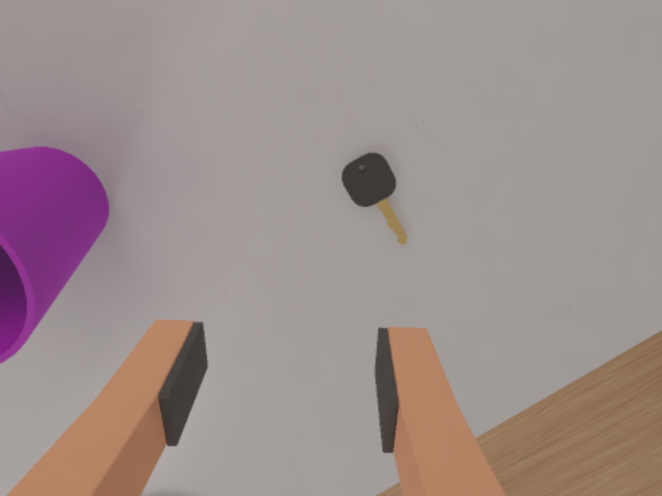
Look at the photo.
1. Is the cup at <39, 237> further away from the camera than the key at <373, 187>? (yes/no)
no
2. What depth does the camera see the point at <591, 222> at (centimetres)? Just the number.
26.3
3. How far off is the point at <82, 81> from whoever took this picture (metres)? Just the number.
0.230
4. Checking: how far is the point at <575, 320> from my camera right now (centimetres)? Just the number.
29.1
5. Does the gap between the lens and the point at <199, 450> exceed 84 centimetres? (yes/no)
no
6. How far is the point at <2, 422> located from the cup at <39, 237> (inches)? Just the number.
9.0
